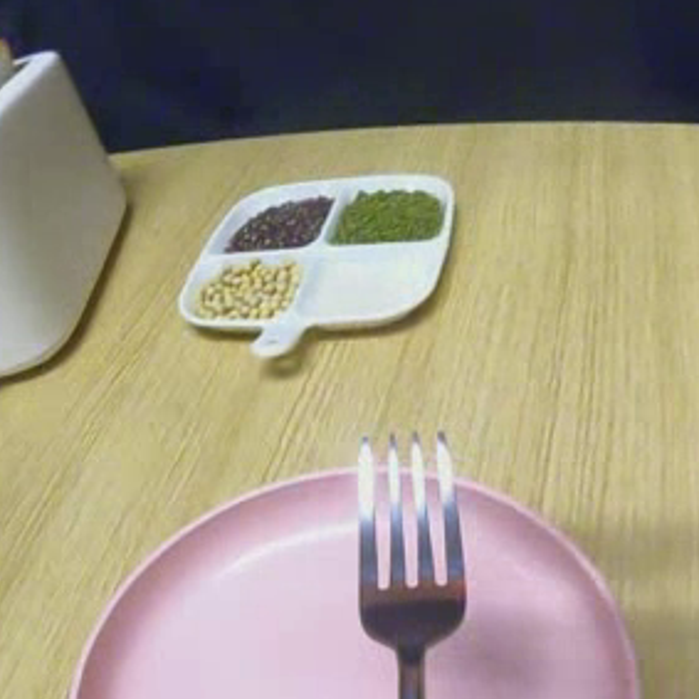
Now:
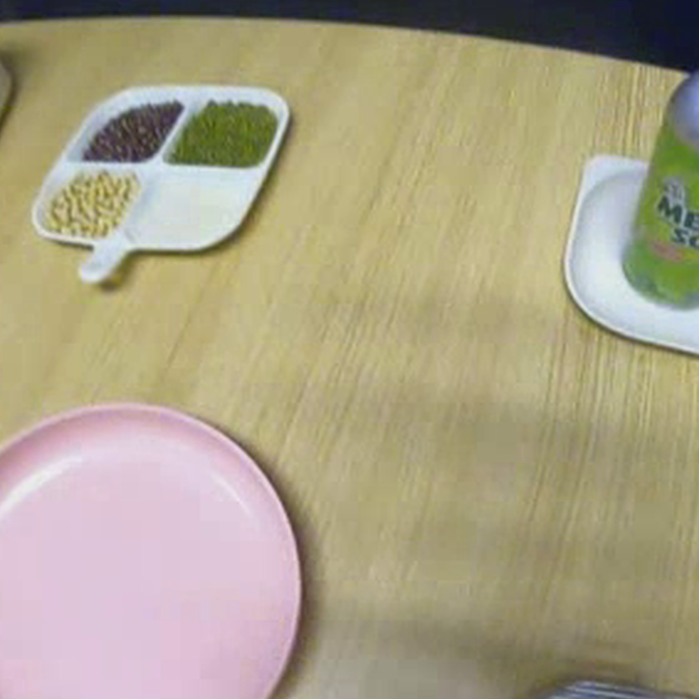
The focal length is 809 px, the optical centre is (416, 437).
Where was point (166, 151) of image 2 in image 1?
[325, 236]
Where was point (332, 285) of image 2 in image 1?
[549, 340]
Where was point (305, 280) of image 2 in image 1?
[516, 339]
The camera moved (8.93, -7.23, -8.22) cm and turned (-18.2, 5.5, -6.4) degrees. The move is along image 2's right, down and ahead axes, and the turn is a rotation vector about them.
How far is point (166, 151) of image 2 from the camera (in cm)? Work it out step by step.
Match in image 1: (325, 236)
Lens distortion: too large to triangulate
Depth by eye: about 47.6 cm
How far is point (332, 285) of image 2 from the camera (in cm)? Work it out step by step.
Match in image 1: (549, 340)
Lens distortion: too large to triangulate
Depth by eye: about 44.5 cm
